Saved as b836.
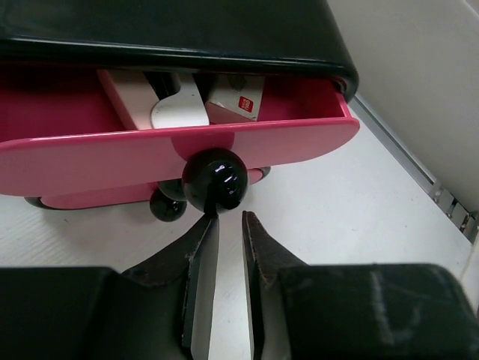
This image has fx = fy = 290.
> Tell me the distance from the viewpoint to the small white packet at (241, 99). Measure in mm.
152
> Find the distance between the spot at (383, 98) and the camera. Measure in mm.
446
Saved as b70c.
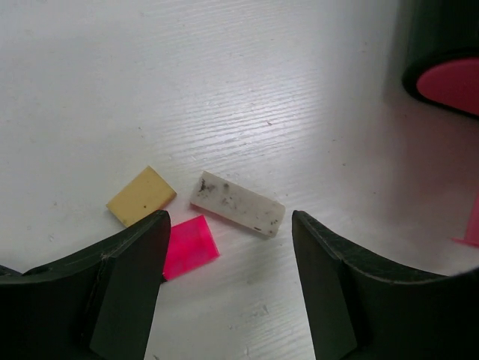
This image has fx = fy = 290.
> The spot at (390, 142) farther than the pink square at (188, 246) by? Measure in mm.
42
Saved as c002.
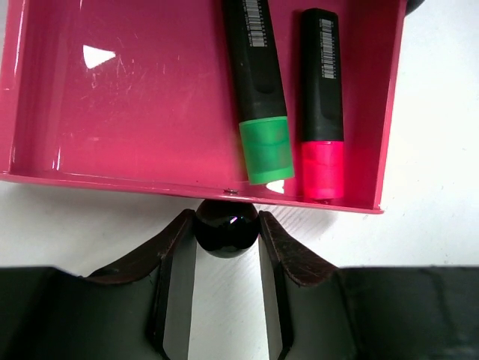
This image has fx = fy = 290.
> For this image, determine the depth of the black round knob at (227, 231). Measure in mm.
125
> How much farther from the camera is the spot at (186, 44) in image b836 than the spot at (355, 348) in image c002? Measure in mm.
79
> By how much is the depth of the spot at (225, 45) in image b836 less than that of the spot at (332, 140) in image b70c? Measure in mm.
70
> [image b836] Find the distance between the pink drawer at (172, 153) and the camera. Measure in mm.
122
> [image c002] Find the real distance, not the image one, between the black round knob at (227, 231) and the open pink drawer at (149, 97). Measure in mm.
74
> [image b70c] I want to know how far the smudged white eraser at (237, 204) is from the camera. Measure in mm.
170
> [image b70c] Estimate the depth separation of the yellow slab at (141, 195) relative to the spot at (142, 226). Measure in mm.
42
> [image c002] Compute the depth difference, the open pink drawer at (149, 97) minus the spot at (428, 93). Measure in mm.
-93
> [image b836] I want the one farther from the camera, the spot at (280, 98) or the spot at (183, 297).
spot at (280, 98)
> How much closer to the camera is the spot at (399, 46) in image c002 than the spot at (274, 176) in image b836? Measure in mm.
167
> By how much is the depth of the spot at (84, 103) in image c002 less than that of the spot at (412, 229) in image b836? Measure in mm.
248
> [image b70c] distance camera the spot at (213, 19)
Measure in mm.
187
